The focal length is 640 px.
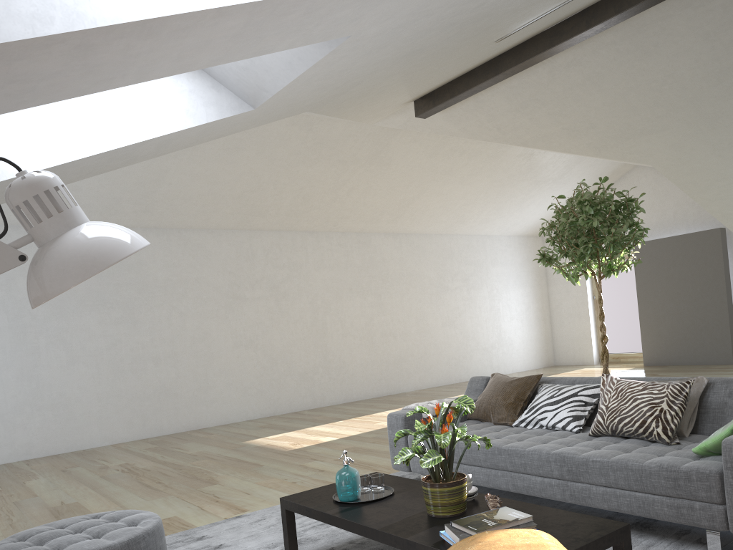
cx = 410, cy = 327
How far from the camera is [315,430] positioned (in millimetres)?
7607

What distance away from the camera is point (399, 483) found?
10.7ft

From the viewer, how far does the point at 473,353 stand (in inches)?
476

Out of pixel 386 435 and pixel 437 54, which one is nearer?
pixel 437 54

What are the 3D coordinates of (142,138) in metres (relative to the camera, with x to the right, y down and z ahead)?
(-1.41, -0.99, 3.34)

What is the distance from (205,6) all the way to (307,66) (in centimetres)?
142

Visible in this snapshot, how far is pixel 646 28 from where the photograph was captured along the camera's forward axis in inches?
218

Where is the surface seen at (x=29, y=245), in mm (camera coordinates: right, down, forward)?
(-4559, -987, 7606)

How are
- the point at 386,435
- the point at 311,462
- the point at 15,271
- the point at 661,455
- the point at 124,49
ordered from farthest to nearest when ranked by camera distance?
the point at 15,271, the point at 386,435, the point at 311,462, the point at 661,455, the point at 124,49

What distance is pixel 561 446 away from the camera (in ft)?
11.1

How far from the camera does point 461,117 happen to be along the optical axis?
741 cm

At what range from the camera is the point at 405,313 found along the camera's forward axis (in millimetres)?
11114

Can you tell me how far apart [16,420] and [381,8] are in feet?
22.8

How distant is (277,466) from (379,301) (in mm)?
5443

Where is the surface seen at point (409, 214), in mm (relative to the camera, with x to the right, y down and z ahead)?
(-11, -1887, 10591)

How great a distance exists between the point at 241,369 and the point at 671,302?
733 centimetres

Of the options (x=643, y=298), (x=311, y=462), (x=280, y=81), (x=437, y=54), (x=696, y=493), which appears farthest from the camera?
(x=643, y=298)

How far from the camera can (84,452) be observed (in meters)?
7.62

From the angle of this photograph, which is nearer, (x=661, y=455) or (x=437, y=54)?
(x=661, y=455)

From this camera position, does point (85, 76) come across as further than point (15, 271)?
No

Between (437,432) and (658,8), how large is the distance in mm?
4506

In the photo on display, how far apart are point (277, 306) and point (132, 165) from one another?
3037 millimetres

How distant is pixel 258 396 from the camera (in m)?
9.31
